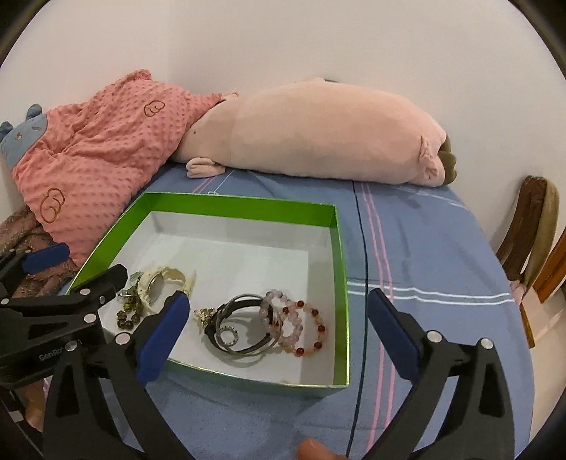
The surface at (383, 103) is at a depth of 367 mm.
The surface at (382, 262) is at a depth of 285 mm.
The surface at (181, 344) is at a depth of 191 mm.
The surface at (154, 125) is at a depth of 397 mm.
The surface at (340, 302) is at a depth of 176 mm.
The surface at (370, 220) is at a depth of 360 mm.
